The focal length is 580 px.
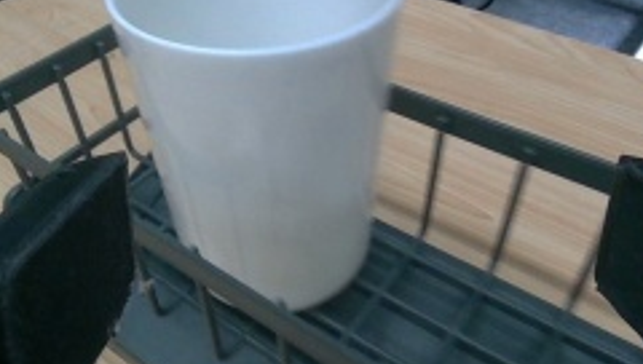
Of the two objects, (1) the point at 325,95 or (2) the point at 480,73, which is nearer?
(1) the point at 325,95

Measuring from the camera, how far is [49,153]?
1.043ft

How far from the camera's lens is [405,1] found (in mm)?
447

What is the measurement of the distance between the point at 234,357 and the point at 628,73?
12.50 inches

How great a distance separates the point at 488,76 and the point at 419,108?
0.618 ft

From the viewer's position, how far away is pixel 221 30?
0.18 m

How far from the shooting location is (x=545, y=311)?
198mm

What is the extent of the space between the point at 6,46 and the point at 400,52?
0.909ft

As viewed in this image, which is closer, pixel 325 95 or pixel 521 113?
pixel 325 95

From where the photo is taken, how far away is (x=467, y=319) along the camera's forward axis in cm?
19.8

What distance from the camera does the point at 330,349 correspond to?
0.12 m

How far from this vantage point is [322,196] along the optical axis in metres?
0.15

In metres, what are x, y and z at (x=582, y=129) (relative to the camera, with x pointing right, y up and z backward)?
(0.148, 0.030, -0.333)

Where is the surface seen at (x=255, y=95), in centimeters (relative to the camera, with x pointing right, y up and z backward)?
(-1.4, 1.9, -12.6)

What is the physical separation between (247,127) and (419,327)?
0.329 ft

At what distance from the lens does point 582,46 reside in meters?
0.40

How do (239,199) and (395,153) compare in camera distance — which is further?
(395,153)
